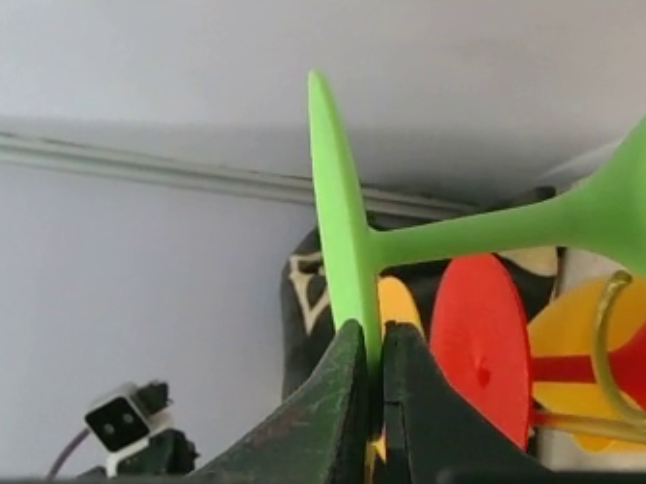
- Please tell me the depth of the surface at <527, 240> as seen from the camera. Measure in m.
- 0.147 metres
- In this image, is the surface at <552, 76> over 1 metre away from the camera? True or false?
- False
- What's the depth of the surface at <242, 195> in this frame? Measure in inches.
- 40.7 inches
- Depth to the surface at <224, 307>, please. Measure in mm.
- 1017 millimetres
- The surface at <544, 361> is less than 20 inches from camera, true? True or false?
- True
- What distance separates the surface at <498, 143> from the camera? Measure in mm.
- 806 millimetres
